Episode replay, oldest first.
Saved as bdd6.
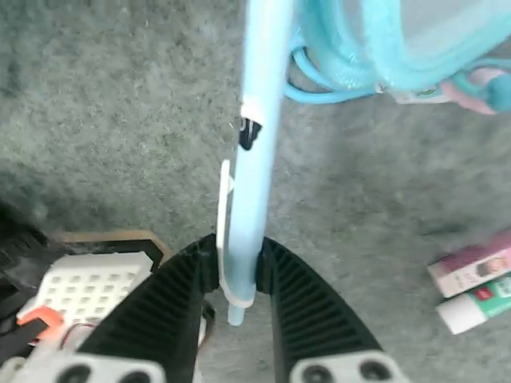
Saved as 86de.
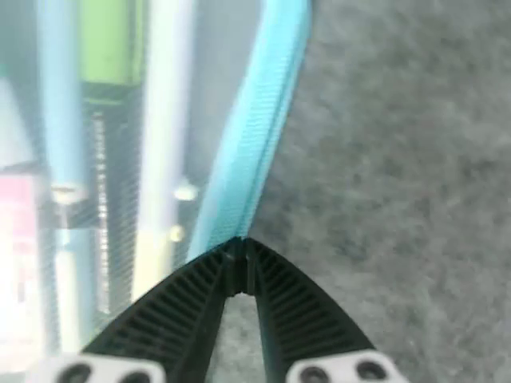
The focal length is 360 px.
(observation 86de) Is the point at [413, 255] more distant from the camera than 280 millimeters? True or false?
False
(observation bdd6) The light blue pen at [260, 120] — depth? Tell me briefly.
Roughly 99 millimeters.
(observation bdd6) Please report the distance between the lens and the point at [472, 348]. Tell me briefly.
Around 262 millimeters.
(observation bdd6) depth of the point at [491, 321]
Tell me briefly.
Roughly 252 millimeters from the viewpoint.
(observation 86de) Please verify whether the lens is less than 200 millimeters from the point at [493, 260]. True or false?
True
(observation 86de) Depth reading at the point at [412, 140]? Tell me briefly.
118 millimeters.
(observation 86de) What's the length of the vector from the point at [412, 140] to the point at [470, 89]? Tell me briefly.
Somewhere around 24 millimeters.
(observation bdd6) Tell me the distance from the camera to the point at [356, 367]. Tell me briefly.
75 millimeters from the camera.
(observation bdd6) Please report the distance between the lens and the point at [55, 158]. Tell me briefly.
Depth: 196 millimeters.
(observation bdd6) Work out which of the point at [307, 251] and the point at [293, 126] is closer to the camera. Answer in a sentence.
That would be the point at [293, 126].
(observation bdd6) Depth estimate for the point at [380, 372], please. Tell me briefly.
Looks like 76 millimeters.
